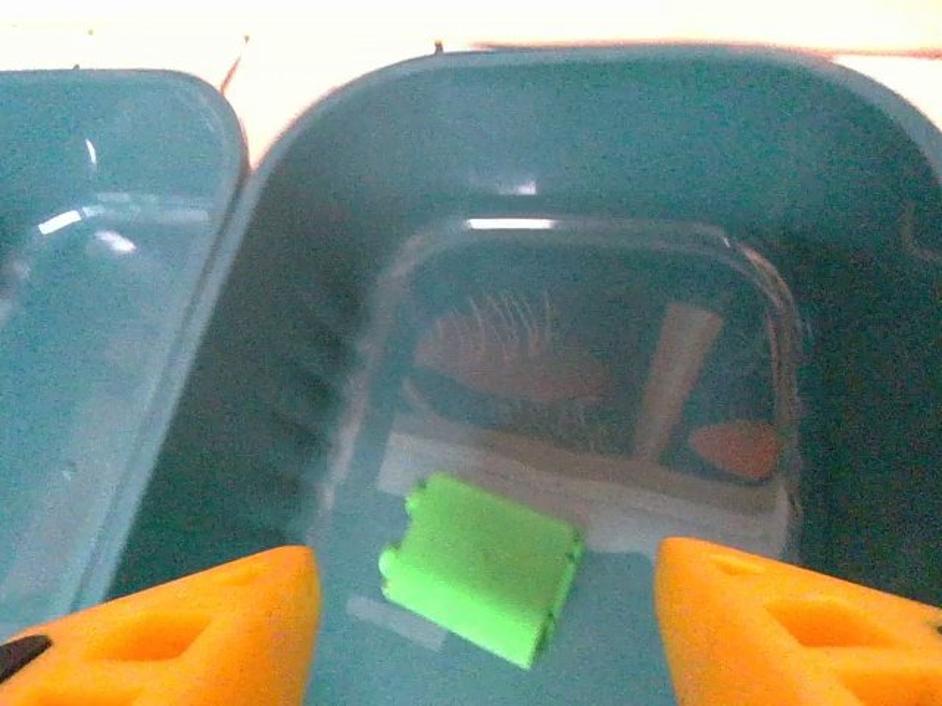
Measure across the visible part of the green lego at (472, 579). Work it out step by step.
Physical size ≈ 3.3 cm
Endpoints: (447, 632), (512, 500)
Apparent size = √((512 − 447)² + (632 − 500)²) = 147 px
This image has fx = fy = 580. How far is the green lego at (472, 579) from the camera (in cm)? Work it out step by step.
Distance = focal length × physical size ÷ apparent size = 580 × 3.3 ÷ 147 = 13.0 cm
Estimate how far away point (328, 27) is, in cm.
25.7
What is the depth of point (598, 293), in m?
0.187
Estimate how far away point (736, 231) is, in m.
0.174
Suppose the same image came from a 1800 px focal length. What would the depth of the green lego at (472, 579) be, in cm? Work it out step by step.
Distance = focal length × physical size ÷ apparent size = 1800 × 3.3 ÷ 147 = 40.4 cm
